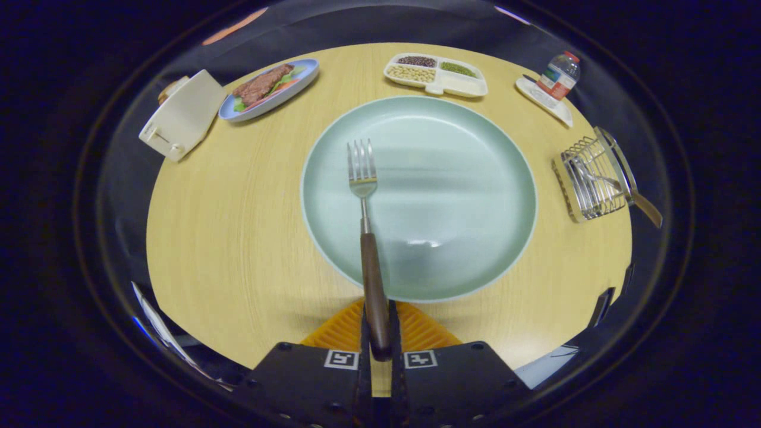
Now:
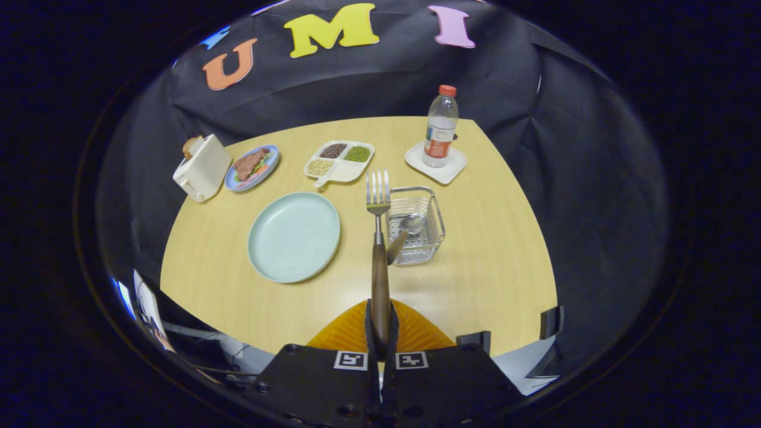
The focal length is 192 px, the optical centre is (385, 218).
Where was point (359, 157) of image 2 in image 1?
[466, 73]
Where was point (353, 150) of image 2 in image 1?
[449, 65]
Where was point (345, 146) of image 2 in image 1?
[432, 60]
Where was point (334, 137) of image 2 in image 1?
[398, 51]
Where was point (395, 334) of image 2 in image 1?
on the gripper
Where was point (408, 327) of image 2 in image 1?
on the gripper
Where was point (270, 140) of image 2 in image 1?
[287, 64]
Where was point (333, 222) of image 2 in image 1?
[500, 153]
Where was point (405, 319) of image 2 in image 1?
on the gripper
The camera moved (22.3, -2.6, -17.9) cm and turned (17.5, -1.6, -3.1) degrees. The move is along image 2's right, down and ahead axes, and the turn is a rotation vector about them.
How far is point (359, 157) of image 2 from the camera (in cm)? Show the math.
Match in image 1: (466, 73)
Lens distortion: too large to triangulate
Estimated depth ≈ 45.9 cm
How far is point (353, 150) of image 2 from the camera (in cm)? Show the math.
Match in image 1: (449, 65)
Lens distortion: too large to triangulate
Estimated depth ≈ 47.9 cm
